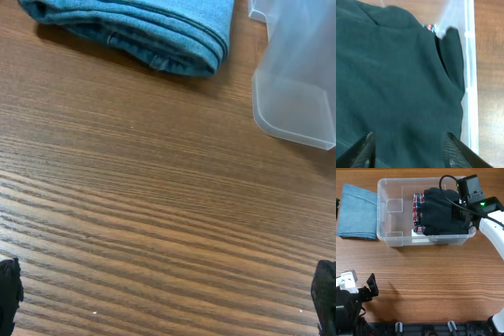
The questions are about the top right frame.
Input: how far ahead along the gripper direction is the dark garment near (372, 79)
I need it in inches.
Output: 4.4 inches
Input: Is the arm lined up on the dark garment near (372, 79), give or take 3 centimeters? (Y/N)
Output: N
